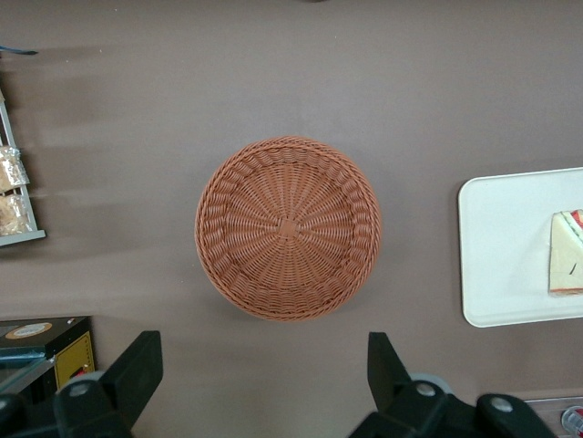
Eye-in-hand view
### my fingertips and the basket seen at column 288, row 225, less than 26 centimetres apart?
no

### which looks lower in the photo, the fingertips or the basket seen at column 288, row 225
the fingertips

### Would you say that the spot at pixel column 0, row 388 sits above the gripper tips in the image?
no

